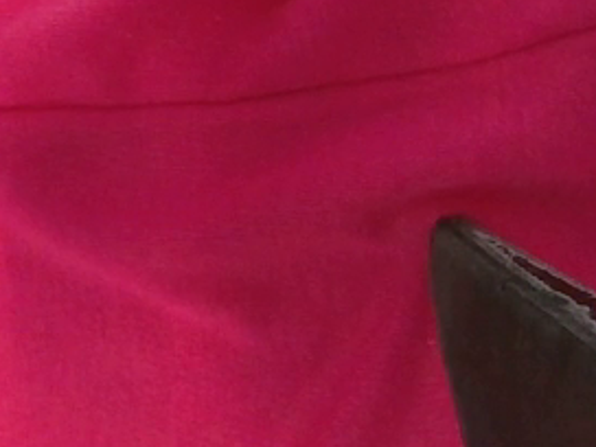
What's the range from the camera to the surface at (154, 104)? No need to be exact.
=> roughly 16 cm
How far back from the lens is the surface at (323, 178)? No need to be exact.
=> roughly 16 cm
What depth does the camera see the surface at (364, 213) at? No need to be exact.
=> roughly 16 cm
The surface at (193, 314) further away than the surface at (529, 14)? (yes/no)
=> yes
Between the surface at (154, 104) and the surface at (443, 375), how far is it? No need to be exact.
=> roughly 7 cm
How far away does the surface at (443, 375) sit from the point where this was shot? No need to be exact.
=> roughly 16 cm
